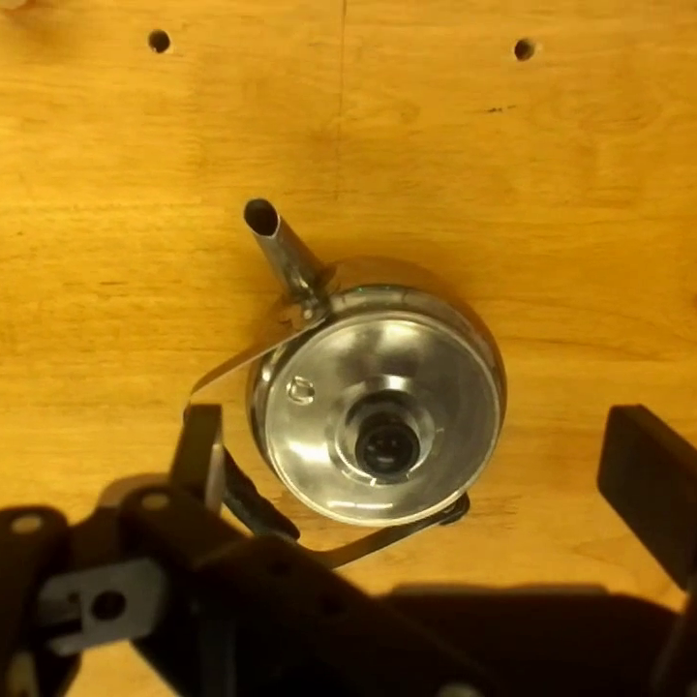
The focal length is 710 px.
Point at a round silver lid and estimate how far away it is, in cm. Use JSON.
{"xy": [380, 414], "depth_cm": 26.8}
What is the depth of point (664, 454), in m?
0.14
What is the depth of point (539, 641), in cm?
8.7
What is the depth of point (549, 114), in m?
0.32
